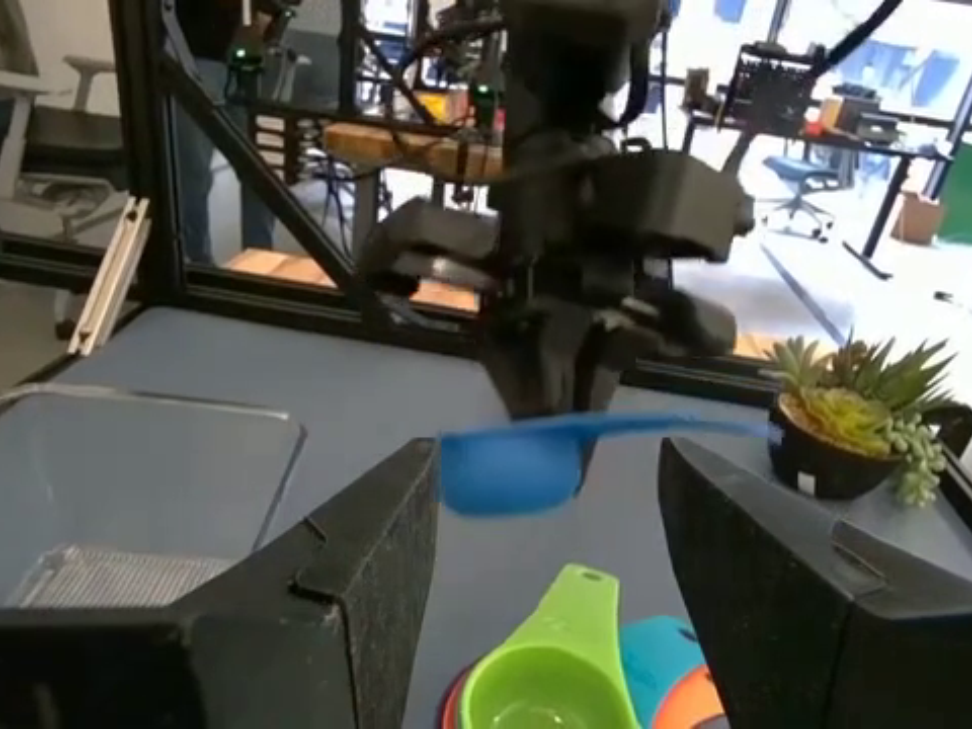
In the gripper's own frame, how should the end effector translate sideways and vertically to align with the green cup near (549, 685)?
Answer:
right: 0.9 centimeters, then down: 16.0 centimeters
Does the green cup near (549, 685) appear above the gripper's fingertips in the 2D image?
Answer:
no
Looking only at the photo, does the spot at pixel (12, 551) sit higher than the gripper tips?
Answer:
no
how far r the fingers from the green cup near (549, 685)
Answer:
19.2 centimeters
